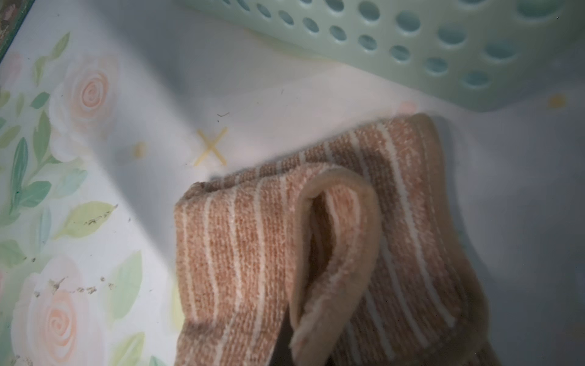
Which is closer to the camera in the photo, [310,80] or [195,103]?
[310,80]

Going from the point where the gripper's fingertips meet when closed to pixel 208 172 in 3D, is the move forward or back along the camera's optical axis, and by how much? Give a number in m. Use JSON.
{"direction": "forward", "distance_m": 0.041}

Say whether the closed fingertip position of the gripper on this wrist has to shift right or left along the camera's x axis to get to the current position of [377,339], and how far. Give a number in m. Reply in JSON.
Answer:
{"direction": "right", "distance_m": 0.037}

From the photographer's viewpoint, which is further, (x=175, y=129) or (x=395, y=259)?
(x=175, y=129)

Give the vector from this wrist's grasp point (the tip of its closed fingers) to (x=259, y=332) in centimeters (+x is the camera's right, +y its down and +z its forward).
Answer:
(-1.8, 1.9, 1.1)

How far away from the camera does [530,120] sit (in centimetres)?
9.1

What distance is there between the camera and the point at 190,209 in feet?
0.414

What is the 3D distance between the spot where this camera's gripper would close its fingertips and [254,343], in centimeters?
3.3

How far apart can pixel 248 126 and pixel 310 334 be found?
0.109m

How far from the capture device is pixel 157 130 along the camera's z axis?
0.154 meters

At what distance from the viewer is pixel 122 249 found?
0.150 meters

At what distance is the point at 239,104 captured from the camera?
0.446 feet

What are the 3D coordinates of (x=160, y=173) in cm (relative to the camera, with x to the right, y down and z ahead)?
(-9.7, -1.0, 14.8)

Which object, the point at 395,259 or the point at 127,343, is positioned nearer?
the point at 395,259

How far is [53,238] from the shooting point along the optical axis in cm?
17.3

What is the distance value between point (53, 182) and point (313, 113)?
23.6 cm

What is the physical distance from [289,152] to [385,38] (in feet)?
0.217

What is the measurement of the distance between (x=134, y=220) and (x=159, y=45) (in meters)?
0.130

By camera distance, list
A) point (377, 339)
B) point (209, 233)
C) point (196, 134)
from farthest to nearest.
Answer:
point (196, 134)
point (209, 233)
point (377, 339)

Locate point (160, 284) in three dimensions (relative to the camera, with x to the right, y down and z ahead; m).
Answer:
(-0.089, 0.059, 0.136)

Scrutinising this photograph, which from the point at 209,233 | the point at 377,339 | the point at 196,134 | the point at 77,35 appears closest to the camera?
the point at 377,339

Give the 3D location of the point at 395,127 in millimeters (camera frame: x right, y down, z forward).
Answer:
(49, -27, 99)

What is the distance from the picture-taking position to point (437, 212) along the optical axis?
0.094m

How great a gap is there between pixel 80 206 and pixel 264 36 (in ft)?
0.629

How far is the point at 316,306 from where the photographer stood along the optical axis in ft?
0.253

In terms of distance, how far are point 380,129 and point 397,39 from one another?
3.5 centimetres

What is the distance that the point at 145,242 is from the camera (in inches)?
5.67
